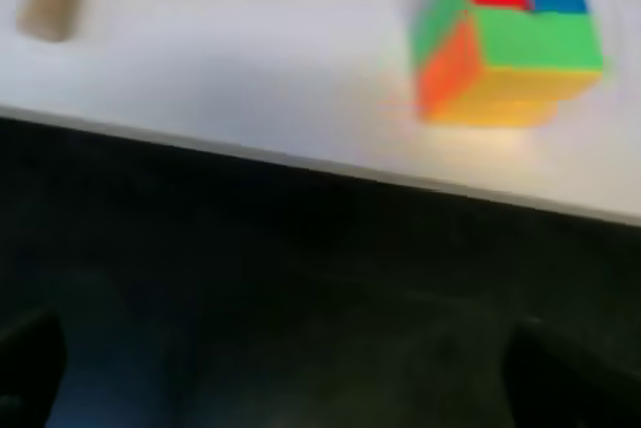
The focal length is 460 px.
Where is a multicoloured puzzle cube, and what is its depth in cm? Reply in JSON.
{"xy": [507, 55], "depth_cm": 15.4}
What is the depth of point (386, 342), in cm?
25.6
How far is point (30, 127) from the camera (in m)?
0.27
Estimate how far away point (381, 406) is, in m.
0.24
